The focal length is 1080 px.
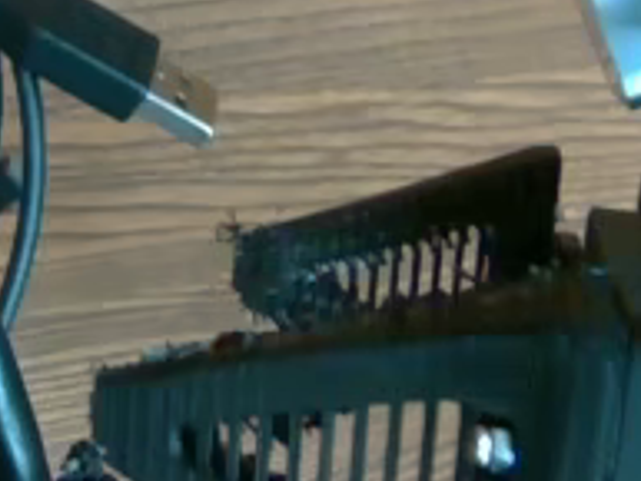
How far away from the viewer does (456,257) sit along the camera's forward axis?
26.6 centimetres

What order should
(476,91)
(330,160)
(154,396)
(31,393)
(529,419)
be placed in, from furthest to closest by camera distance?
(476,91) > (330,160) > (31,393) > (154,396) > (529,419)

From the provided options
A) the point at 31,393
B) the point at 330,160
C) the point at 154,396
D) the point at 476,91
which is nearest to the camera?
the point at 154,396

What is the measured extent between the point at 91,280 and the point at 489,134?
0.215 metres

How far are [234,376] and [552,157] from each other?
0.116m

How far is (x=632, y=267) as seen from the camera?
174mm

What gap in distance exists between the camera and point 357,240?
0.266m

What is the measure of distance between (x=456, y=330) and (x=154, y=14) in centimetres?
25.4

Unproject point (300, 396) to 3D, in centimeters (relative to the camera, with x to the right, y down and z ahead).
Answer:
(-0.4, 2.3, 16.9)

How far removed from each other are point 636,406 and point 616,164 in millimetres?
451

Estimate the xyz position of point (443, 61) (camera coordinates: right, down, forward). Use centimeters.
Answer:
(5.1, -7.8, 49.0)

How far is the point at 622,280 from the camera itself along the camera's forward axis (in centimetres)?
16.5

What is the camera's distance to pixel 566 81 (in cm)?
55.0

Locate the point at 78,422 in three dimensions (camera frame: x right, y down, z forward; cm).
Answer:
(-8.8, 6.7, 39.0)

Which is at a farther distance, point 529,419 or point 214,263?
point 214,263

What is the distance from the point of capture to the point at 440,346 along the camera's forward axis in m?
0.159

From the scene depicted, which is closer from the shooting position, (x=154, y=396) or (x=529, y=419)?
(x=529, y=419)

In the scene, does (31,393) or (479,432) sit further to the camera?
(31,393)

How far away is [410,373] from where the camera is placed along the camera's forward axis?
162 millimetres

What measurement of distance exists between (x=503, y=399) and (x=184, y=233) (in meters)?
0.263

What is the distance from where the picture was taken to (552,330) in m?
0.153

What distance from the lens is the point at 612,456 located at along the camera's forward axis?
154 millimetres
